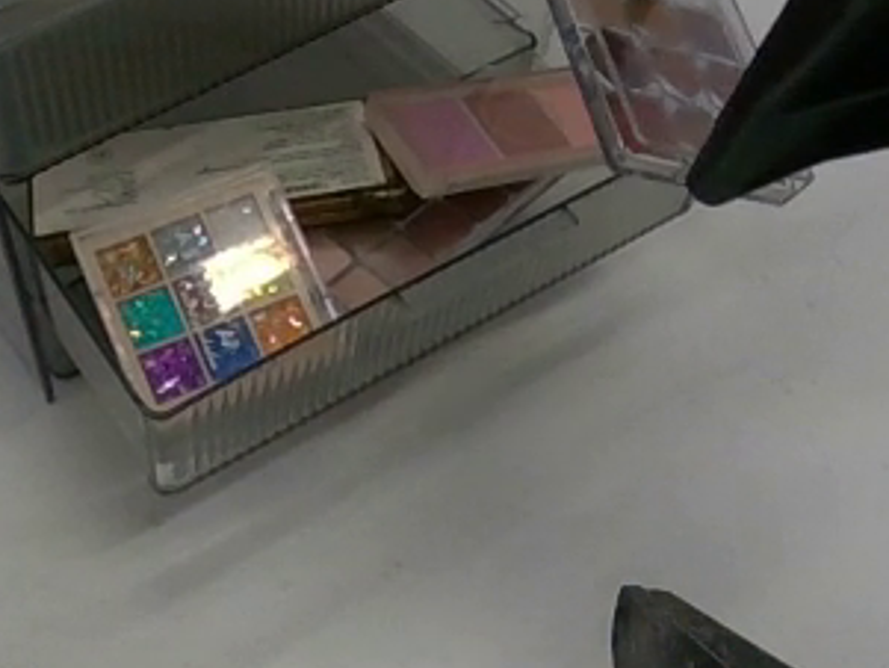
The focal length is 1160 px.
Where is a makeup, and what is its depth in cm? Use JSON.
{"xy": [479, 134], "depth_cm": 40.9}
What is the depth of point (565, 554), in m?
0.43
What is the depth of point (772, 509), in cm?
44.0
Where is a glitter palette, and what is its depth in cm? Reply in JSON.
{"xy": [202, 282], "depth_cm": 38.1}
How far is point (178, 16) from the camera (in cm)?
35.2
